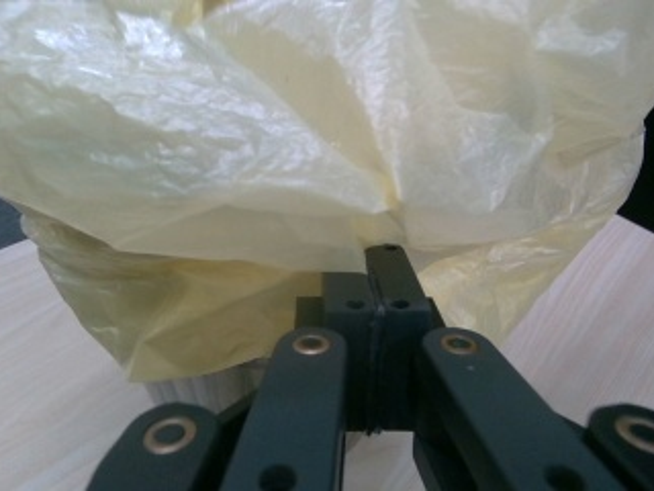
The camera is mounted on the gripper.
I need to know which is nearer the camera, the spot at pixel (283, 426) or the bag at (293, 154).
the spot at pixel (283, 426)
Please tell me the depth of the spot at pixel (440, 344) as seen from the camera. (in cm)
7.4 cm
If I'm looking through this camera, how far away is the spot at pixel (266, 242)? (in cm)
9.5 cm
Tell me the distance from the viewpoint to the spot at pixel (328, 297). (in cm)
8.7 cm
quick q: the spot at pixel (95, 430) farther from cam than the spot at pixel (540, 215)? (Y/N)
Y
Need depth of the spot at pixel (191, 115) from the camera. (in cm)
8.3 cm
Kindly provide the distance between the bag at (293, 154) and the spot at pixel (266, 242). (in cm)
2.0 cm
